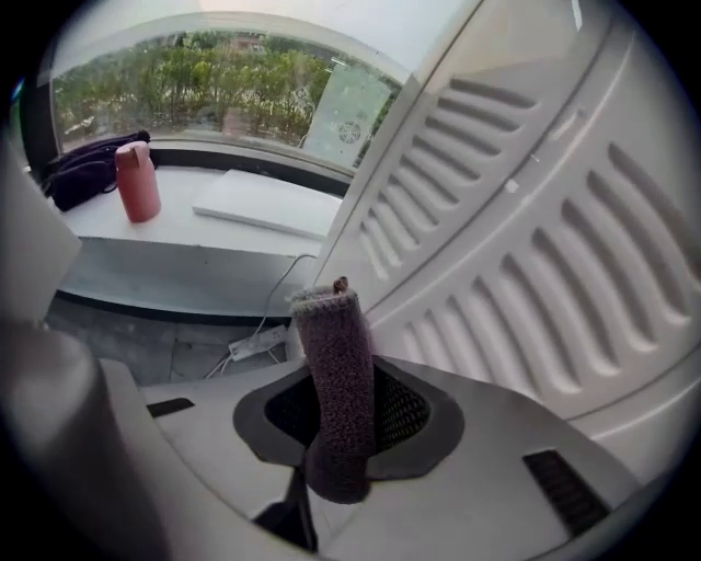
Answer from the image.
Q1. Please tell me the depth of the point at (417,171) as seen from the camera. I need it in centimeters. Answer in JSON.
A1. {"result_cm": 8.4}

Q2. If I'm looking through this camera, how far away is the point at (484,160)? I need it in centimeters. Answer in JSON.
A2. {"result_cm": 5.1}

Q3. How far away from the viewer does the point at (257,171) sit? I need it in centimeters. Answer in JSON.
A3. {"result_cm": 37.3}

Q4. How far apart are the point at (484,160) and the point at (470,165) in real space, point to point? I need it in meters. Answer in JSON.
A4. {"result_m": 0.007}

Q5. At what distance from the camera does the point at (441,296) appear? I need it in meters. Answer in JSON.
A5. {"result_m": 0.073}

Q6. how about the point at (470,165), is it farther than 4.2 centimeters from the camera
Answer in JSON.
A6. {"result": true}

